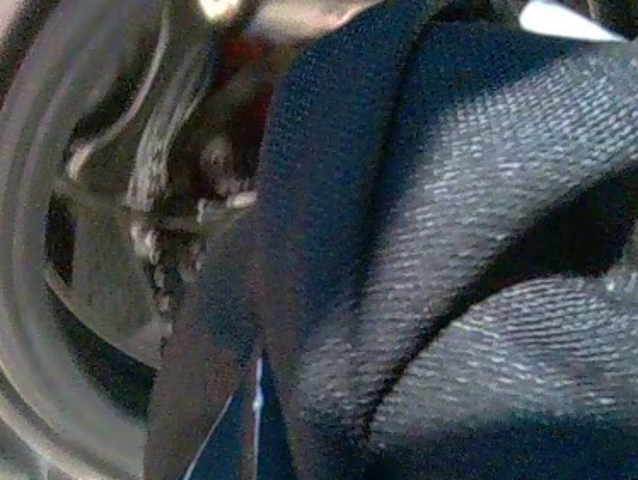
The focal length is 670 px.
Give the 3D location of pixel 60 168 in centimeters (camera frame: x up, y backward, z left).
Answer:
(2.4, -22.1, 8.7)

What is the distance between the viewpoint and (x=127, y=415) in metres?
0.293

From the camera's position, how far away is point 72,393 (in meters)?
0.274

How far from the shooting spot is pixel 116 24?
0.194 m

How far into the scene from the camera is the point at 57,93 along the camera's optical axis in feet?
0.653

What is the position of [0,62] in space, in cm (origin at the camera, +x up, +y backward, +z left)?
(5.1, -18.9, 9.1)

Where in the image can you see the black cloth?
(543,294)

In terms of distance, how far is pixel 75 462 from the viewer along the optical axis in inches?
11.51

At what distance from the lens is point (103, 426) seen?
11.39 inches

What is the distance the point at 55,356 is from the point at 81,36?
5.13 inches

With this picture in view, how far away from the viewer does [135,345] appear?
0.972ft

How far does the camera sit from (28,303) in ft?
0.790
